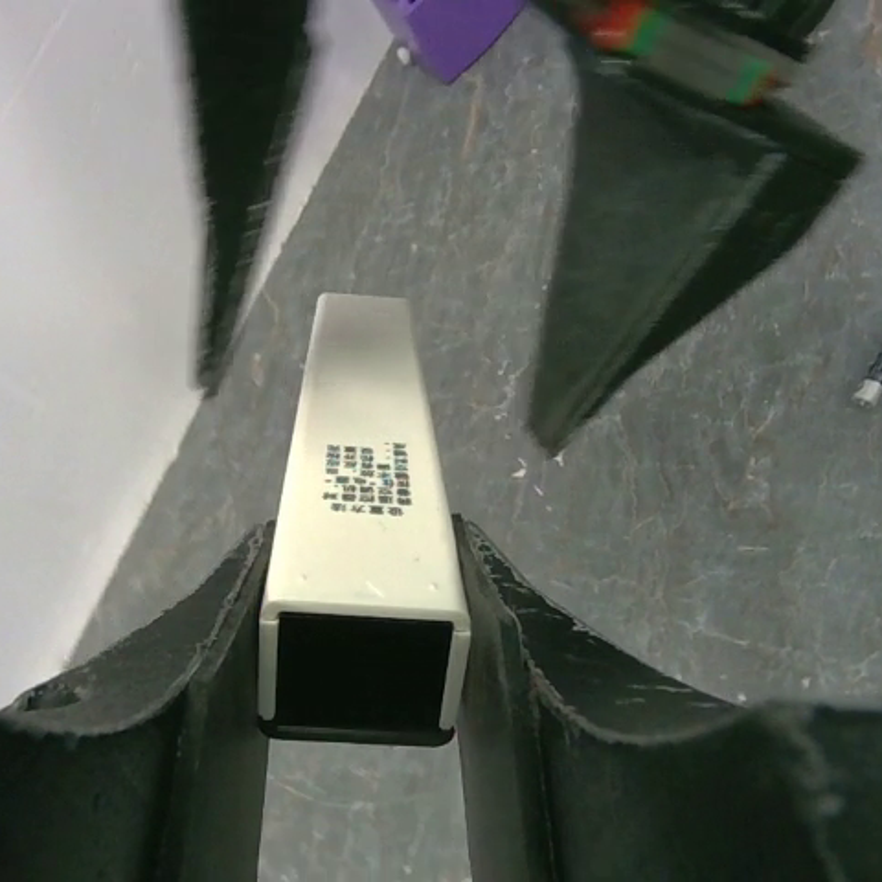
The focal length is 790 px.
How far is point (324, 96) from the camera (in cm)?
73.3
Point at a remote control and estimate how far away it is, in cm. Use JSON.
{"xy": [364, 395], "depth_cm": 17.1}
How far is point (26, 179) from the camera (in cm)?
58.3
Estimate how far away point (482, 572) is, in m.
0.115
